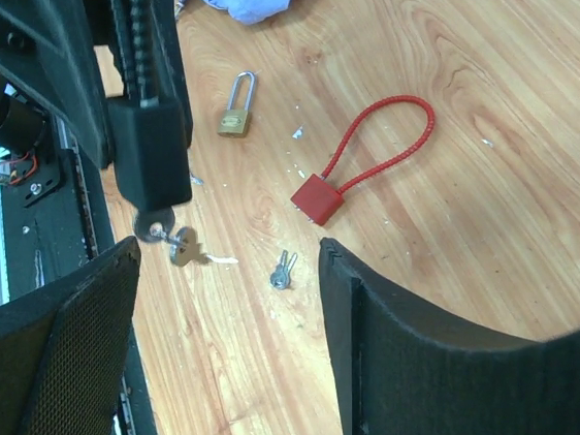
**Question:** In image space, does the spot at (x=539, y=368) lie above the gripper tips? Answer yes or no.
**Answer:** No.

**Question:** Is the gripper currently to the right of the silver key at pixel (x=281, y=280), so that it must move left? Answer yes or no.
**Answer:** No.

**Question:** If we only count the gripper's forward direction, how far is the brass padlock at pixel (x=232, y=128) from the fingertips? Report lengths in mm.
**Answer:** 254

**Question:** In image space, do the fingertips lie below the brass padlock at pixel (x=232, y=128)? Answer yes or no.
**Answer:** Yes.

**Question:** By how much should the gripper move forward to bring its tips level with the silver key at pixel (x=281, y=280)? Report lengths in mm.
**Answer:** 105

